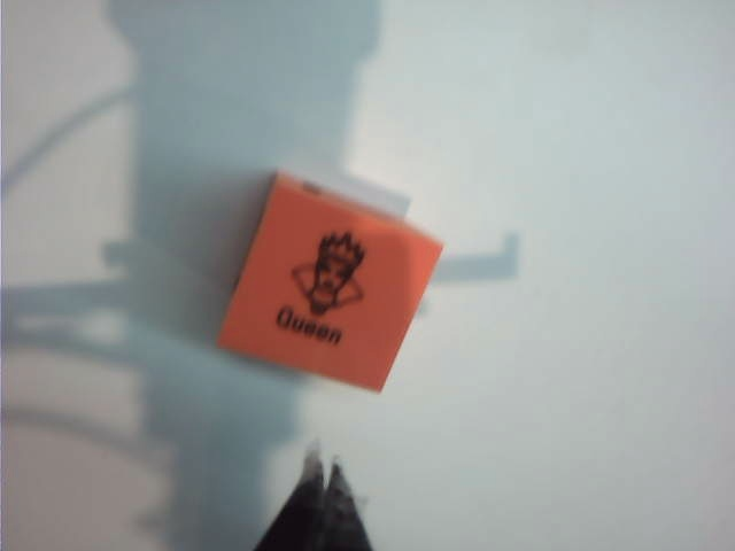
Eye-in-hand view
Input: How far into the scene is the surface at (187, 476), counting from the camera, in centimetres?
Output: 21.0 cm.
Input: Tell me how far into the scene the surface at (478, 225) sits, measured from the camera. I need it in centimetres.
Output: 20.5 cm.
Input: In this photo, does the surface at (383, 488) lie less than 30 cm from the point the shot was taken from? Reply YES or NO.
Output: YES.
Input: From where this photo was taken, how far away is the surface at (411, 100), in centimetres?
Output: 18.8 cm.
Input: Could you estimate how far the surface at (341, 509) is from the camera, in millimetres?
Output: 83 mm.
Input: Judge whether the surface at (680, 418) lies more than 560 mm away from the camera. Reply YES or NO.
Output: NO.
